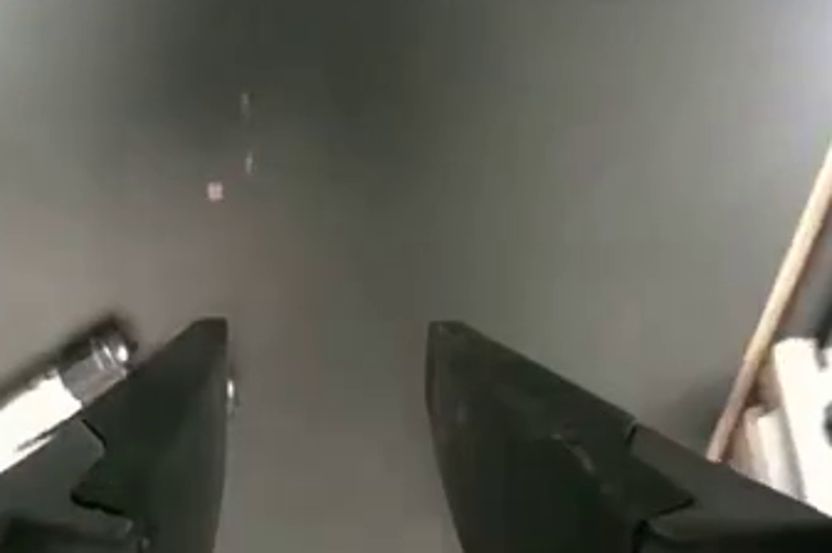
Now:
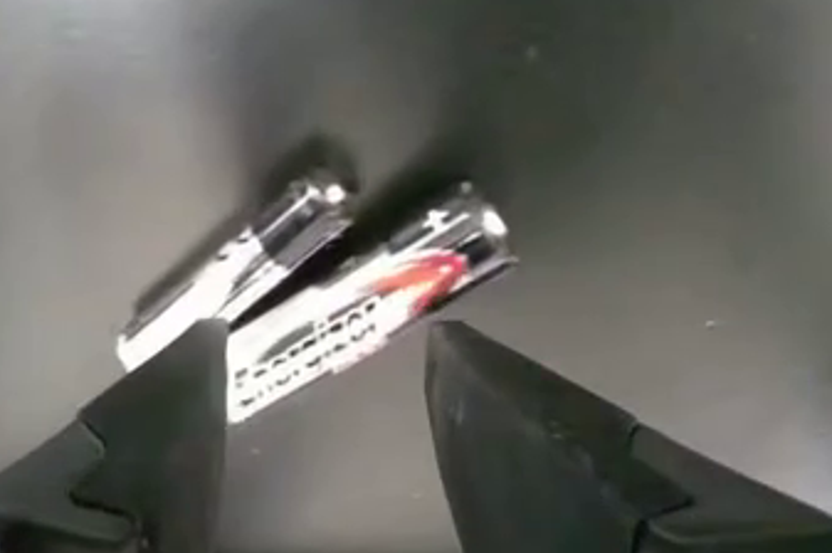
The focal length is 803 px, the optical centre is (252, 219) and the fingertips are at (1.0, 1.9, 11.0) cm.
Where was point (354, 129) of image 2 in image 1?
[141, 310]
